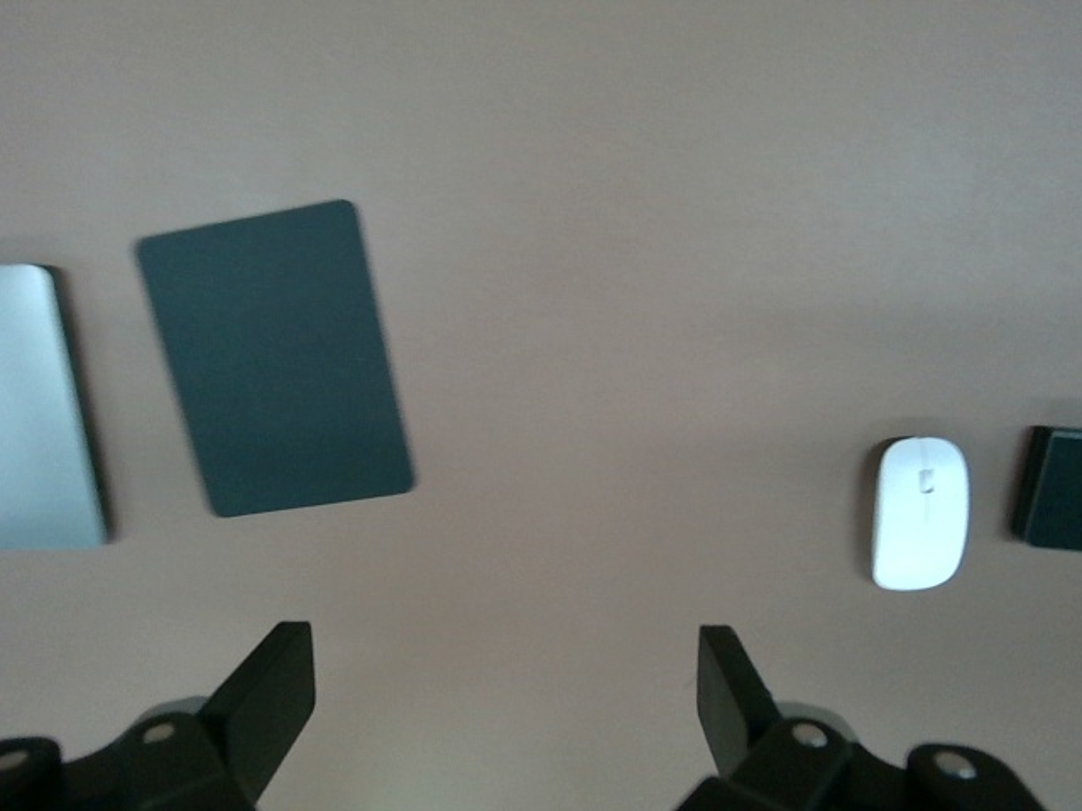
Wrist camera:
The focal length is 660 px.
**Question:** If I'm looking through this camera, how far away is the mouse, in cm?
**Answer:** Roughly 43.7 centimeters.

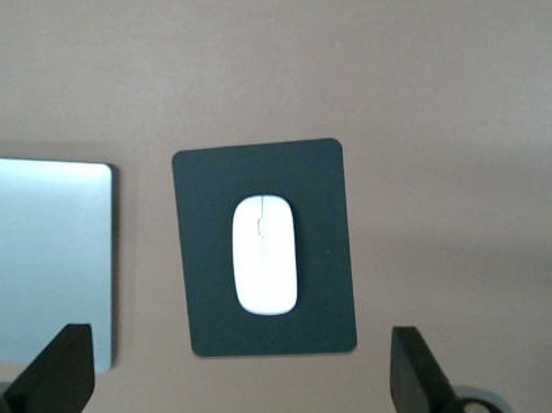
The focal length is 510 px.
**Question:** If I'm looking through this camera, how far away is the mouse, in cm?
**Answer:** Roughly 46.7 centimeters.

